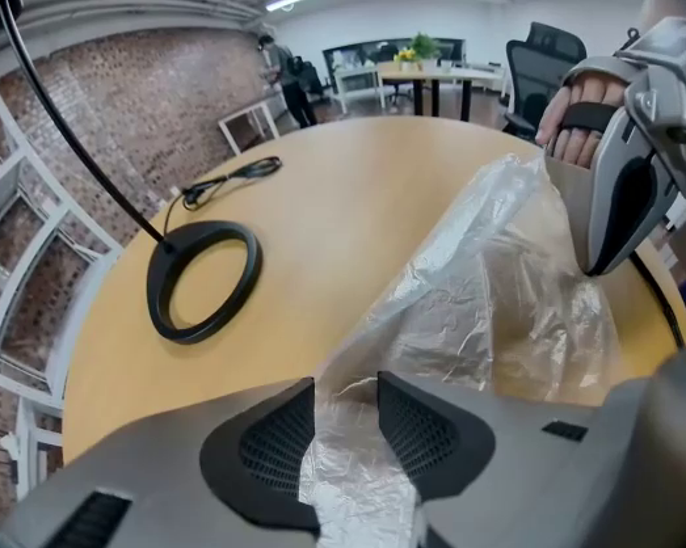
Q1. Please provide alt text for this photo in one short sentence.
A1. Grippers hold a thin, translucent plastic item above a round wooden-toned table in an office.

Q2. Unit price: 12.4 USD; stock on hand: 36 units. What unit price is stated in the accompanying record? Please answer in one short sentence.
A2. The stated unit price is 12.4 USD.

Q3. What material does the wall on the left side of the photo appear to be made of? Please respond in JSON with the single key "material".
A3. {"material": "brick"}

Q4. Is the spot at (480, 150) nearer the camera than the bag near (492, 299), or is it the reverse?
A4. The bag near (492, 299).

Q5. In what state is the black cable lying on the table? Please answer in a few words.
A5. Loosely bundled

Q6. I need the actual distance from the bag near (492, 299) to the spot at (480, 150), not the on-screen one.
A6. 24.1 cm.

